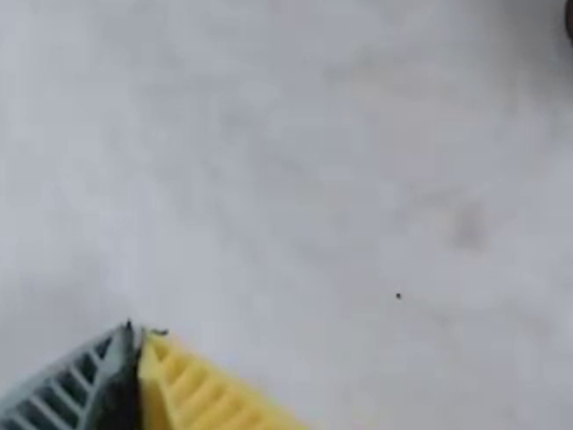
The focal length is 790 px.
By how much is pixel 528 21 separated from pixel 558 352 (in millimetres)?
67

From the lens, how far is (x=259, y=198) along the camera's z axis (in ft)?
0.51

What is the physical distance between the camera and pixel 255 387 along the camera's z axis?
0.15m

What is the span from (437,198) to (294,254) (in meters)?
0.03

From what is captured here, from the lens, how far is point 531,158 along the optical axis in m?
0.16

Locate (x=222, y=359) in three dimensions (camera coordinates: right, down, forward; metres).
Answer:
(-0.012, 0.027, 0.146)

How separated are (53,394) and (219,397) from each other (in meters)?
0.02

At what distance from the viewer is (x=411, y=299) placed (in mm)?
153

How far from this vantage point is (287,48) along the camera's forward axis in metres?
0.16

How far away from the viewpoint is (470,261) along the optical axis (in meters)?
0.16

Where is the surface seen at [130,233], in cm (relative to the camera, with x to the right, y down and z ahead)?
(-3.0, 0.4, 15.1)

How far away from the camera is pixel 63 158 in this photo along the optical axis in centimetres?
15.4

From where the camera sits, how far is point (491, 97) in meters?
0.17

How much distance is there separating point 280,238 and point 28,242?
0.05m

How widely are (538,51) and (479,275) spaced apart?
0.05 m

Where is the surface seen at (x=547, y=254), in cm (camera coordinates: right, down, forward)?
(4.9, 0.7, 15.7)

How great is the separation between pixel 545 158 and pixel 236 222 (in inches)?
2.43

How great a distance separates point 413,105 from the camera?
163 mm
